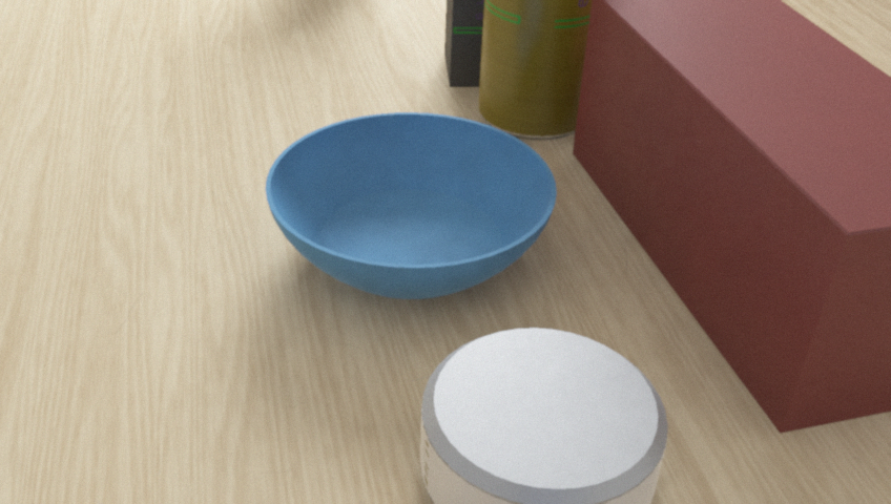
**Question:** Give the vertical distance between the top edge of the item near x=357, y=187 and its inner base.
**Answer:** About 3cm.

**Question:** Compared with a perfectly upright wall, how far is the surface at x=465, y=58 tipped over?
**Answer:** About 0 degrees.

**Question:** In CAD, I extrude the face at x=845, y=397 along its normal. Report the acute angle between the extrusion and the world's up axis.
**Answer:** About 90 degrees.

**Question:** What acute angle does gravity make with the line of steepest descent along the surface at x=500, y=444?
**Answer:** About 90 degrees.

